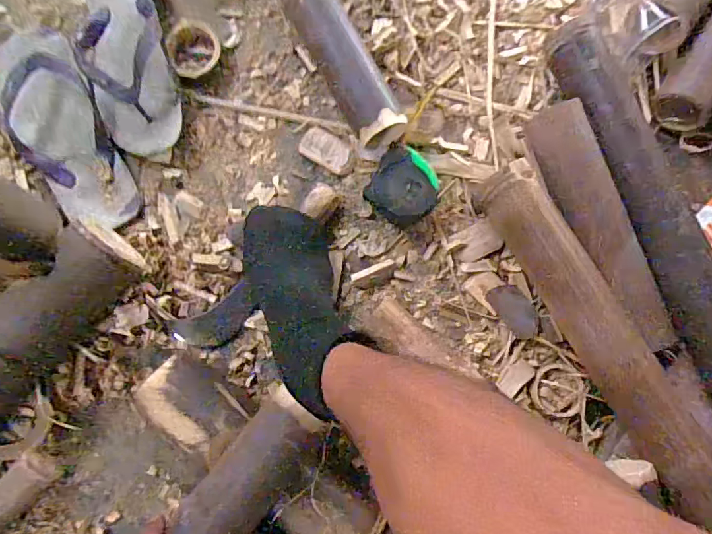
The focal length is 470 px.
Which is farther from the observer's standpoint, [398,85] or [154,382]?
[398,85]

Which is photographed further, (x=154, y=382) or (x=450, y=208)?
(x=450, y=208)

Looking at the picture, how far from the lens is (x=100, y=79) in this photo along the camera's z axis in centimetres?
55.3

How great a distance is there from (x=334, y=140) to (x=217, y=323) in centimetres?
25.8

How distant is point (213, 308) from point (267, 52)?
1.040ft

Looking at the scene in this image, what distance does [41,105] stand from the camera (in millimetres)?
540

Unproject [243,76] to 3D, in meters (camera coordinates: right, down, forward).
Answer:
(-0.132, -0.227, 0.587)

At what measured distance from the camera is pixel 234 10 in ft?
1.96

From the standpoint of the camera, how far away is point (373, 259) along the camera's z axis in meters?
0.56

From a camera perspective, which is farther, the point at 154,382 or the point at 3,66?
the point at 3,66

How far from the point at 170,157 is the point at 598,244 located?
495 mm

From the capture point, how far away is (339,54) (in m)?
0.53

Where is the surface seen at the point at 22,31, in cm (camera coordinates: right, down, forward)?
(-37.8, -26.8, 57.8)

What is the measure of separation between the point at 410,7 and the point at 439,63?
0.08 meters

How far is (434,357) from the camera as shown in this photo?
18.87 inches

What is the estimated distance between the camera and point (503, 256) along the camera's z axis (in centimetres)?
56.2

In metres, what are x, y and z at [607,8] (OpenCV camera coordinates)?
(0.330, -0.337, 0.609)

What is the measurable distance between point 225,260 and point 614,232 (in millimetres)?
436

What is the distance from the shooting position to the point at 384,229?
56.8cm

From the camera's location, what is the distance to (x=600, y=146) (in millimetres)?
511

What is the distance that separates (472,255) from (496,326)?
0.292 ft
